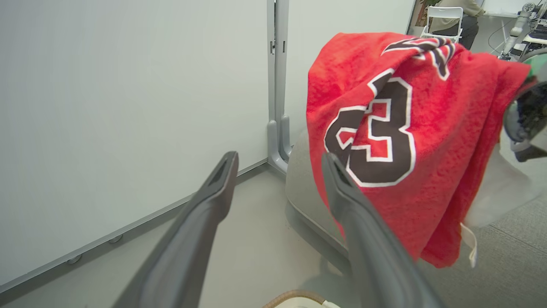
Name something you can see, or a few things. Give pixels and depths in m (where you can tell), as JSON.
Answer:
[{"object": "grey post", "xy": [277, 146], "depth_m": 0.877}, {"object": "jersey", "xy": [427, 179]}]

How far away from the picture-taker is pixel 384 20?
975mm

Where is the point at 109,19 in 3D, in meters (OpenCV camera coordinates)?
(-0.330, -0.284, 0.388)

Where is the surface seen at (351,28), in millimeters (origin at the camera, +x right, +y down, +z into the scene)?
(321, -557, 842)

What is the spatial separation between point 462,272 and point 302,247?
0.398m

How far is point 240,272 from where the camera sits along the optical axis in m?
0.572

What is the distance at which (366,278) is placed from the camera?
0.065 meters

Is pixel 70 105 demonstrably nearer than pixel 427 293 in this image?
No

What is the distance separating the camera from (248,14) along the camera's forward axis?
563 mm

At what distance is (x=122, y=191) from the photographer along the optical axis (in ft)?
1.812

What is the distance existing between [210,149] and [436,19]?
2969 mm

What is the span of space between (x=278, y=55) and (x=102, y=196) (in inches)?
26.25

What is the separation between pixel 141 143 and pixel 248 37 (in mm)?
423

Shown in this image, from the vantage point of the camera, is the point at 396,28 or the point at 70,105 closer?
the point at 70,105

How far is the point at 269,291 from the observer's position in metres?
0.533

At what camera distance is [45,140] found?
1.324 feet

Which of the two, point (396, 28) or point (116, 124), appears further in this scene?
point (396, 28)

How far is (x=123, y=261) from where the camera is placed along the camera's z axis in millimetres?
583
